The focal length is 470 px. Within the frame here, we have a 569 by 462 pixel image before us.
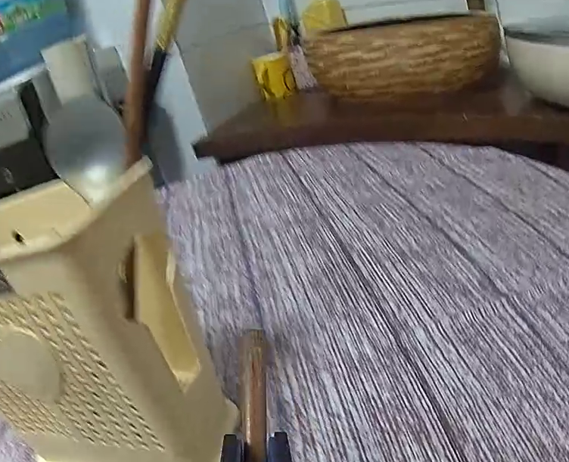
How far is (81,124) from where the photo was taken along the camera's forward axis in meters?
0.173

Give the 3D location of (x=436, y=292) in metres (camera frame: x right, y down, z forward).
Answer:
(0.105, 0.039, 0.308)

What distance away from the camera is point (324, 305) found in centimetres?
32.2

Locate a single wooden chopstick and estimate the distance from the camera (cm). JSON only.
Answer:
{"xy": [253, 386], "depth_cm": 13.4}

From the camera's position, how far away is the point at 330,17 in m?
1.042

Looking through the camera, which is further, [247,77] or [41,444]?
[247,77]

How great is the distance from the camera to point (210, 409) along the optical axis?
0.223 meters

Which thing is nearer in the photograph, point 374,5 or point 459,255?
point 459,255

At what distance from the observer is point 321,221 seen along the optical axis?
1.454 feet

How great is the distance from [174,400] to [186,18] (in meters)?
0.891

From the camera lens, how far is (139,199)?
0.176 meters

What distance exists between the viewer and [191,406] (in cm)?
20.4

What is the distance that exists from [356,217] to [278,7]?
909mm

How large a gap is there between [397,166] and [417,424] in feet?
1.169

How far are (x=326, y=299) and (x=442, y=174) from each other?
23.4 cm

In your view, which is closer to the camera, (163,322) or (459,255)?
(163,322)

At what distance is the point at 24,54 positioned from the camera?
0.791 metres

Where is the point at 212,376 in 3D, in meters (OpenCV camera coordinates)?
(-0.037, 0.074, 0.228)
